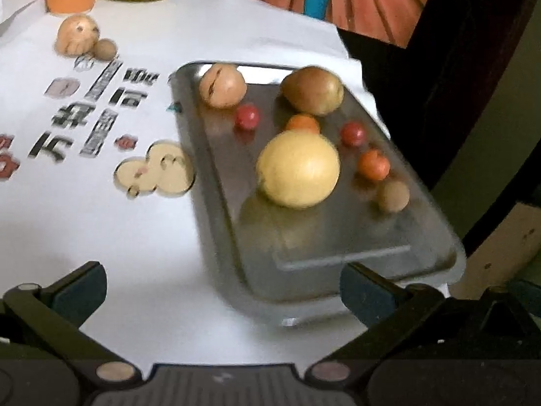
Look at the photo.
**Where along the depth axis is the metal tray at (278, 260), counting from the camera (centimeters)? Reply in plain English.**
The depth of the metal tray at (278, 260) is 24.1 cm.

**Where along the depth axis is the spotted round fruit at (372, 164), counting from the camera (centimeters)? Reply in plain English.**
The depth of the spotted round fruit at (372, 164) is 30.9 cm.

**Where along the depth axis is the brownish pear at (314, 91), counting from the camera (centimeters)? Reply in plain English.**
The depth of the brownish pear at (314, 91) is 35.3 cm.

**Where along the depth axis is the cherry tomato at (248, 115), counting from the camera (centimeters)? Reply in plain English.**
The depth of the cherry tomato at (248, 115) is 33.6 cm.

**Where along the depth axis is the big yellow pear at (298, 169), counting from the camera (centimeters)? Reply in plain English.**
The depth of the big yellow pear at (298, 169) is 25.0 cm.

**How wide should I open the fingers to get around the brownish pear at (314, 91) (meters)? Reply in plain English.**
Measured across, the brownish pear at (314, 91) comes to 0.058 m.

